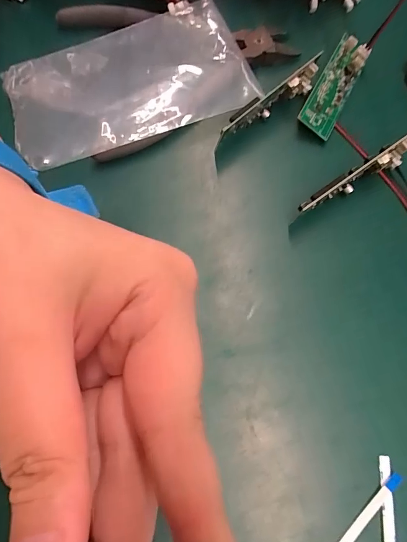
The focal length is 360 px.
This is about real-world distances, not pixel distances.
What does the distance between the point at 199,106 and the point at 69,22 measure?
4.25 inches

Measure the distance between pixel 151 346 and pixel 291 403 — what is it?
10.8 cm

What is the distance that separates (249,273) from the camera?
0.188 metres

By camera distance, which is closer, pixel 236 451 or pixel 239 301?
pixel 236 451

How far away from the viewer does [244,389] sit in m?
0.171

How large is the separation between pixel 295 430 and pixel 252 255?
3.40 inches

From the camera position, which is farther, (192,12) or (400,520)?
(192,12)

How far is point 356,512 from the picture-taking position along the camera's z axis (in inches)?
6.11

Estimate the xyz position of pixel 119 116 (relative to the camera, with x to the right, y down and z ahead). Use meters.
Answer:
(-0.046, -0.084, 0.198)

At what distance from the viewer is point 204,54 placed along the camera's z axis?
0.709ft

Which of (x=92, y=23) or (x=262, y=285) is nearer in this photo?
(x=262, y=285)

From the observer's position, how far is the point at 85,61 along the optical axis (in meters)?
0.214

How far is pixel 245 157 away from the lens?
0.212m

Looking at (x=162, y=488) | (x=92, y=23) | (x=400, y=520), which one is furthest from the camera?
(x=92, y=23)

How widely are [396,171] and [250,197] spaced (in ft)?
0.284

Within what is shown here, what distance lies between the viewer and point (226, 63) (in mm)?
216

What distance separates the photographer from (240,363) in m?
0.175

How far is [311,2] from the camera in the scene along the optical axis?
0.242 metres

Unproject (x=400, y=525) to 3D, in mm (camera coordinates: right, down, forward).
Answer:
(84, 108, 154)

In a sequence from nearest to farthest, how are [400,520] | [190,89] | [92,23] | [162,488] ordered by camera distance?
[162,488], [400,520], [190,89], [92,23]

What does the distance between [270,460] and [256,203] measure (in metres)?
0.128

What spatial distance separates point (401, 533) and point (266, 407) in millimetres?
74

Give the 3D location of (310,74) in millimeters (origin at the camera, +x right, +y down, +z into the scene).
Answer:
(63, -116, 214)
